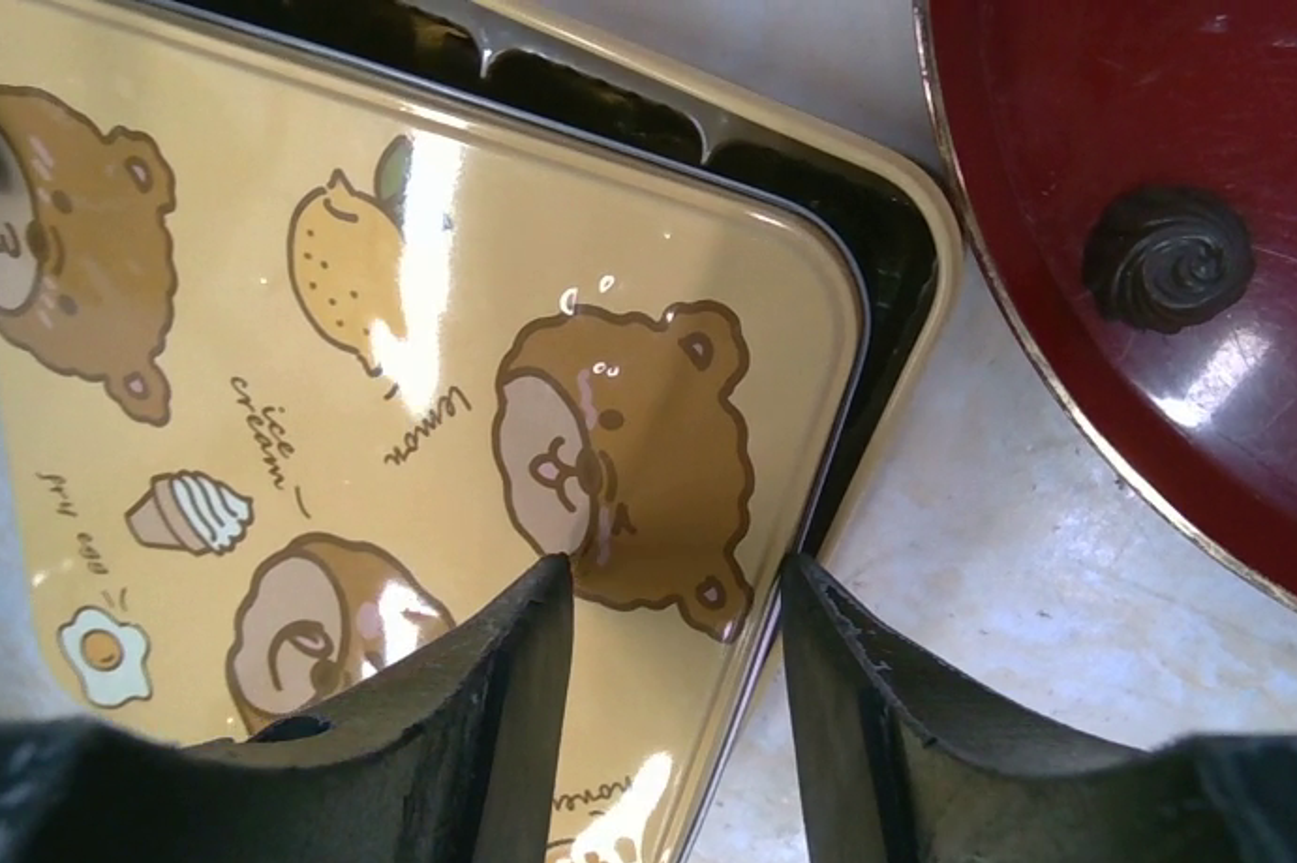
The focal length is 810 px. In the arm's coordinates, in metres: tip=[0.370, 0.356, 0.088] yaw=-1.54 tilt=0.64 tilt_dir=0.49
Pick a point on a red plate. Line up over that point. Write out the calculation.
Red plate: pixel (1292, 421)
Spot straight below the gripper: (677, 567)
Gap right in the image ≈ 0.113 m
Gap up in the image ≈ 0.023 m
Image right, in the arm's axes = (cos(yaw), sin(yaw)) = (cos(-1.54), sin(-1.54)) = (0.031, -1.000)
Image up, in the arm's axes = (-sin(yaw), cos(yaw)) = (1.000, 0.031)
Move = gap right × image right + gap up × image up = 0.113 × (0.031, -1.000) + 0.023 × (1.000, 0.031) = (0.027, -0.112) m
Target = tip + move = (0.370, 0.356) + (0.027, -0.112) = (0.397, 0.244) m
Length of the move = √(0.027² + (-0.112)²) = 0.115 m
Lined up to begin with (within 0.02 m)? 0.115 ≥ 0.02, so no
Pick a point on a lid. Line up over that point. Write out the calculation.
Lid: pixel (413, 346)
Spot straight below the gripper: (677, 567)
Gap right in the image ≈ -0.048 m
Gap up in the image ≈ 0.038 m
Image right, in the arm's axes = (cos(yaw), sin(yaw)) = (cos(-1.54), sin(-1.54)) = (0.031, -1.000)
Image up, in the arm's axes = (-sin(yaw), cos(yaw)) = (1.000, 0.031)
Move = gap right × image right + gap up × image up = -0.048 × (0.031, -1.000) + 0.038 × (1.000, 0.031) = (0.037, 0.049) m
Target = tip + move = (0.370, 0.356) + (0.037, 0.049) = (0.407, 0.405) m
Length of the move = √(0.037² + 0.049²) = 0.061 m
Lined up to begin with (within 0.02 m)? 0.061 ≥ 0.02, so no
